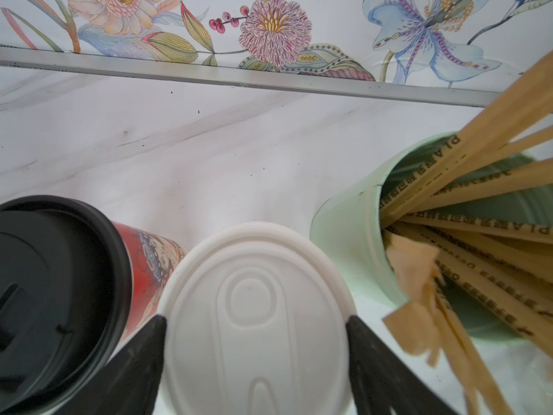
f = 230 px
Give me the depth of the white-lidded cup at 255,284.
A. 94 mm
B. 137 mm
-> A
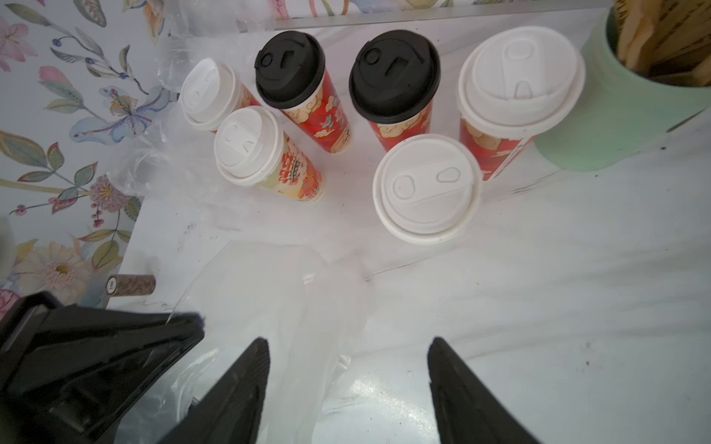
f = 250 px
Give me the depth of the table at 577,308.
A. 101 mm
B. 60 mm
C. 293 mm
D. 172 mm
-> C
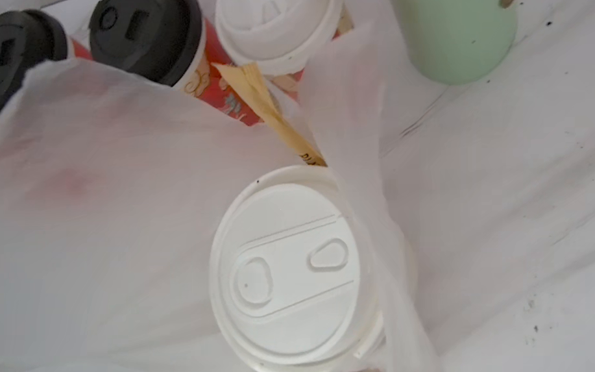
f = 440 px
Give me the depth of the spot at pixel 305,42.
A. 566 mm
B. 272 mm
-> B
